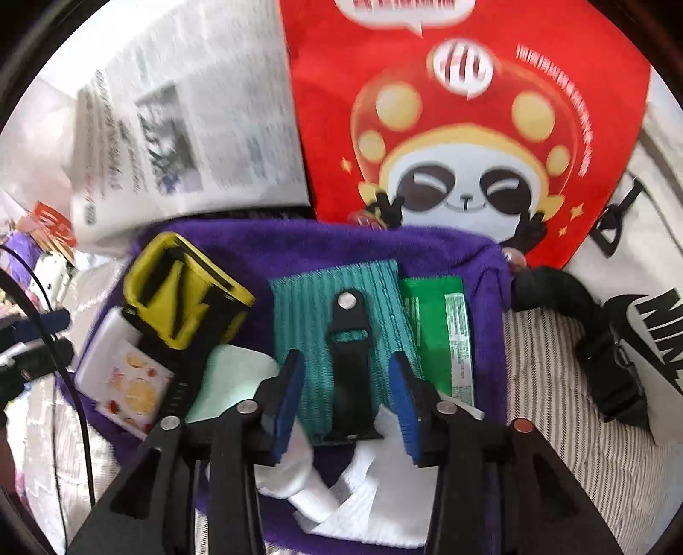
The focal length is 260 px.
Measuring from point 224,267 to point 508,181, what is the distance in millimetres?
235

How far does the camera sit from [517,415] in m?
0.138

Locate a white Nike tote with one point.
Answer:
[649, 324]

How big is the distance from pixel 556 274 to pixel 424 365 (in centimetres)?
14.3

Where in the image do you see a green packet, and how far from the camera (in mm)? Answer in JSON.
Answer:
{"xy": [444, 328], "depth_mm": 168}

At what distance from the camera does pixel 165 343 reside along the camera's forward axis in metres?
0.157

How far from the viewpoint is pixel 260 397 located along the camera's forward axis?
0.268ft

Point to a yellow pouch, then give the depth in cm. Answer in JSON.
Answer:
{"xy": [184, 294], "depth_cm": 17.0}

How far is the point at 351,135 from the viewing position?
0.472 feet

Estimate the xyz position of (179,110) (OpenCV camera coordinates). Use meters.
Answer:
(-0.130, -0.140, 0.137)

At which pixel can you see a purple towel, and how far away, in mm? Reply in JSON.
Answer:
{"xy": [298, 243], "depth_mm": 202}

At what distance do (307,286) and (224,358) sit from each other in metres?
0.076

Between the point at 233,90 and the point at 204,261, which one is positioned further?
the point at 204,261

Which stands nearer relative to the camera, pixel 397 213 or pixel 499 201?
pixel 499 201

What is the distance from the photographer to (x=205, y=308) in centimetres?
16.0

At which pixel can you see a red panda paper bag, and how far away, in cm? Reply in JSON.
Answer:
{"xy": [465, 127], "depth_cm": 11.8}

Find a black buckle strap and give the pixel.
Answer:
(605,366)

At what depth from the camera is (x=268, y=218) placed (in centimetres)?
20.9

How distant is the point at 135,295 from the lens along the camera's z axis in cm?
15.8

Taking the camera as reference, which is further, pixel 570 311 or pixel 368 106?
pixel 570 311

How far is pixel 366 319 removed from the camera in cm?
15.8

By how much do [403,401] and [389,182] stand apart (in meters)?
0.134

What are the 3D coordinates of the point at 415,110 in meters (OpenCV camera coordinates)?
(0.039, -0.102, 0.120)
